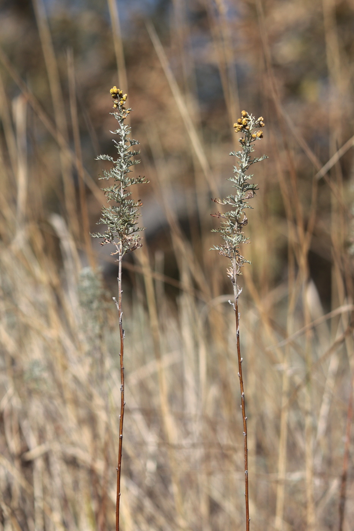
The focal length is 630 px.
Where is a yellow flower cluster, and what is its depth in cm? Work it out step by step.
Position in the image: (246, 123)
Opposite edges: (237, 120), (262, 132)
Size in pixels = √((262 - 237)² + (132 - 120)²) = 28 px
True size ≈ 1.8 cm
Depth = focal length × true size / size in pixels = 630 × 1.8 / 28 = 40.5 cm
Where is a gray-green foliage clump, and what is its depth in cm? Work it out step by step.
Position in the image: (118, 190)
Opposite edges: (121, 91), (121, 255)
Size in pixels = 255 - 91 = 164 px
True size ≈ 10.7 cm
Depth = focal length × true size / size in pixels = 630 × 10.7 / 164 = 41.1 cm
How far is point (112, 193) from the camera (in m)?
0.419
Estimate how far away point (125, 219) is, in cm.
40.9
